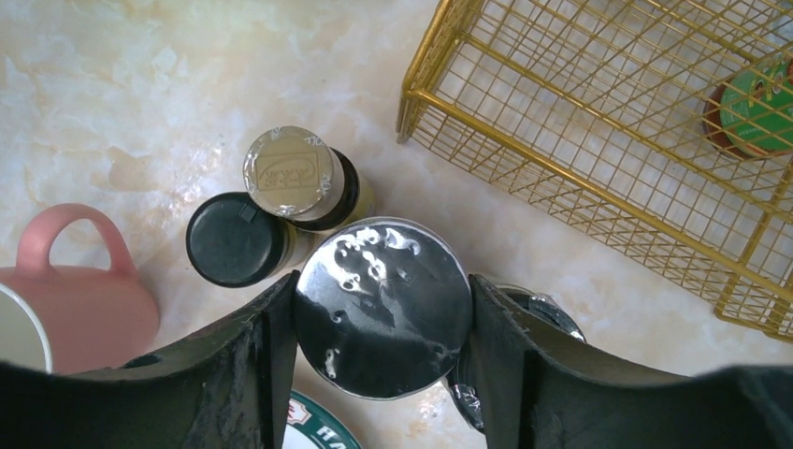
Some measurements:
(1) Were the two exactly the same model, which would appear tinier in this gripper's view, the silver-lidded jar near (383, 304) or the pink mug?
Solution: The pink mug.
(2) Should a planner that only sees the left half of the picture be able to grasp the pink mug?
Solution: Yes.
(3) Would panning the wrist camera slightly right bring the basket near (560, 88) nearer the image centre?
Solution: Yes.
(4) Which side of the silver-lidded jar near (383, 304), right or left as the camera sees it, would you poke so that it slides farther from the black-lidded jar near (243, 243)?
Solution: Left.
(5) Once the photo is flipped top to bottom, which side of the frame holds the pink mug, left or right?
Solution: Left.
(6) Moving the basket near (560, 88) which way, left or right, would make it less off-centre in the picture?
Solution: Left.
